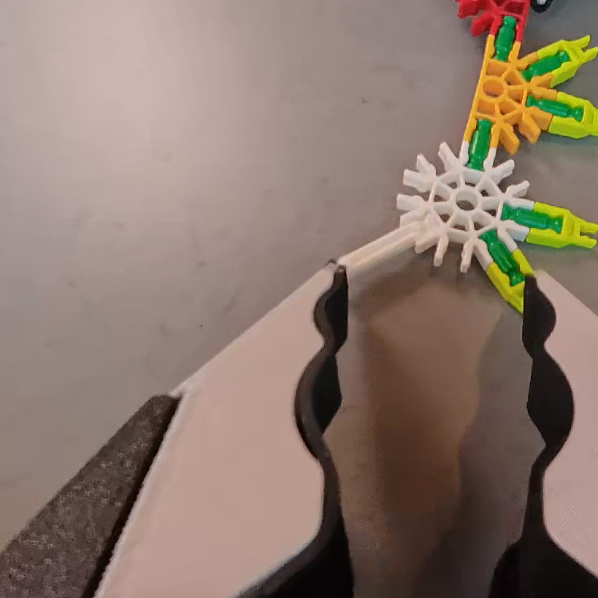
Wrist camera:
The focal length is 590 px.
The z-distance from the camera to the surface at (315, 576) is 0.069 metres.
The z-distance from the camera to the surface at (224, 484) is 0.082 metres.
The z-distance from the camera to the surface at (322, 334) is 0.112 metres.
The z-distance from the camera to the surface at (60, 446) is 0.166 metres.
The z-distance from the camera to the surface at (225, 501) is 0.079 metres.
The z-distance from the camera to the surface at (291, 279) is 0.171 metres.
